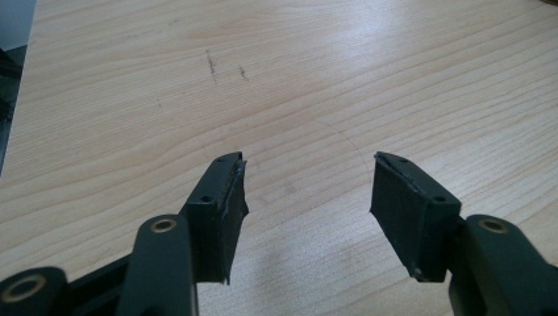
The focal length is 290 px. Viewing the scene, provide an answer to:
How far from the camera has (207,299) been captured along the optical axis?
13.1 centimetres

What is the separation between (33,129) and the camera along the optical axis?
0.201 metres

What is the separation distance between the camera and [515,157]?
154mm

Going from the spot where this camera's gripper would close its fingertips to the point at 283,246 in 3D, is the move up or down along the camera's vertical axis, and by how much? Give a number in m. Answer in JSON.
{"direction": "down", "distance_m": 0.036}

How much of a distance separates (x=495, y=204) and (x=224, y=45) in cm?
21.0

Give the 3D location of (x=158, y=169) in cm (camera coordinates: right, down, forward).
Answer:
(-7.3, 0.7, 17.3)

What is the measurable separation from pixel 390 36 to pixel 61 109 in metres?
0.252

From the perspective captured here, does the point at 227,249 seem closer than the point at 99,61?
Yes

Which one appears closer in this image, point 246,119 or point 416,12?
point 246,119

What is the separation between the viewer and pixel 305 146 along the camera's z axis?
0.171m

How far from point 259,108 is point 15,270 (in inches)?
6.32

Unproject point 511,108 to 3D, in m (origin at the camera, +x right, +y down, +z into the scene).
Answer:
(0.140, -0.030, 0.171)

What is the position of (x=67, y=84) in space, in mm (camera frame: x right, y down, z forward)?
(-167, -58, 224)

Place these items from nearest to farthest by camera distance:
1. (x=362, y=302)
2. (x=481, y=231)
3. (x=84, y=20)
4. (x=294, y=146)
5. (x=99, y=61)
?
1. (x=481, y=231)
2. (x=362, y=302)
3. (x=294, y=146)
4. (x=99, y=61)
5. (x=84, y=20)

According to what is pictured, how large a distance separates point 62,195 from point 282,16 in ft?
0.685

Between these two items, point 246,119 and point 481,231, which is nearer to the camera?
point 481,231

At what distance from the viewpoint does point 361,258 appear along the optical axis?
13.4 cm

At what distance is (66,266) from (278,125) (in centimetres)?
13.8

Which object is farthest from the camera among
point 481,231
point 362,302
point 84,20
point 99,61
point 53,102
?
point 84,20

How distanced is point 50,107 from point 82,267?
0.444ft

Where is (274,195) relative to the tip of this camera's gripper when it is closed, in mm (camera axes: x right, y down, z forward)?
(-12, 13, 42)

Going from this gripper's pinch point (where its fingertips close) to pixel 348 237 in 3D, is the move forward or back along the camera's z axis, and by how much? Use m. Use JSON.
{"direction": "forward", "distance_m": 0.027}

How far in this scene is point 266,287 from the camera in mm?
132

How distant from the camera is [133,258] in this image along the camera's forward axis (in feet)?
0.195

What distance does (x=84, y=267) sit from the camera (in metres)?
0.145

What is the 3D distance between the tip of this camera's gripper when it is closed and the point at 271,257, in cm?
5.0

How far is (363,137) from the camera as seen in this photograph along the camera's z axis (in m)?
0.170
